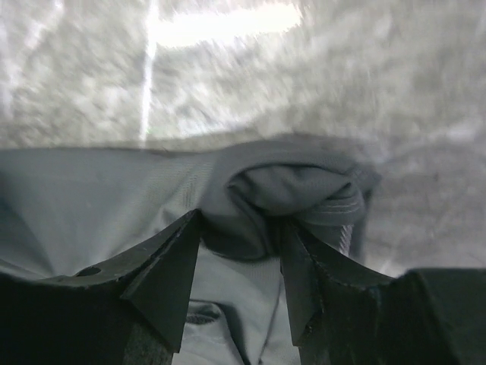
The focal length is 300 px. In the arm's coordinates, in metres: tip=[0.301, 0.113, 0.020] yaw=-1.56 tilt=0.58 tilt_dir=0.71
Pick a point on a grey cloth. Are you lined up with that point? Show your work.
Grey cloth: pixel (78, 207)
Spot straight below the gripper: (238, 218)
Offset right in the image ≈ -0.123 m
Offset up in the image ≈ -0.023 m (measured parallel to the ground, though from here the point appears above the landing spot)
Image right, in the arm's axes = (cos(yaw), sin(yaw)) = (cos(-1.56), sin(-1.56)) = (0.011, -1.000)
Image up, in the arm's axes = (-sin(yaw), cos(yaw)) = (1.000, 0.011)
Move = offset right · image right + offset up · image up = -0.123 · (0.011, -1.000) + (-0.023) · (1.000, 0.011) = (-0.024, 0.123) m
New position = tip + move = (0.301, 0.113) + (-0.024, 0.123) = (0.277, 0.236) m
Distance to move = √((-0.024)² + 0.123²) = 0.125 m
Lined up (within 0.02 m)? 0.125 ≥ 0.02, so no
